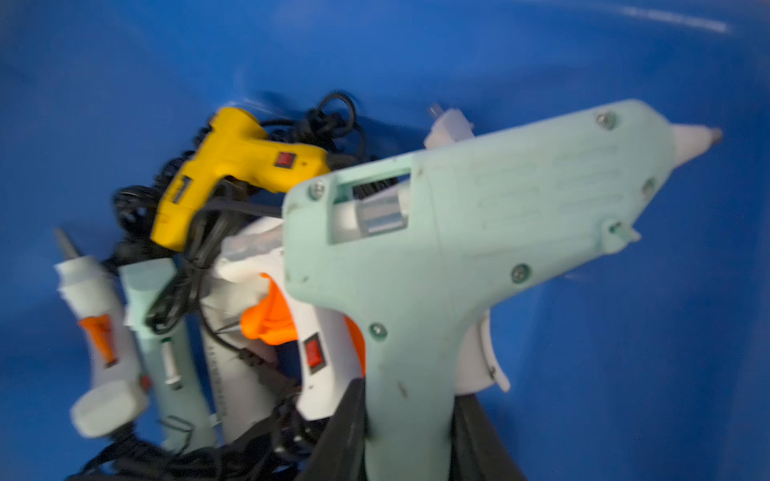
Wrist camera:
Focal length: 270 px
Could you tell me the side and height adjustment to line the gripper up with the mint-green hot melt glue gun located at x=479, y=233? Give it in meters. Format: JSON Use signs: + is right and down.
=> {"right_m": 0.017, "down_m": -0.058}
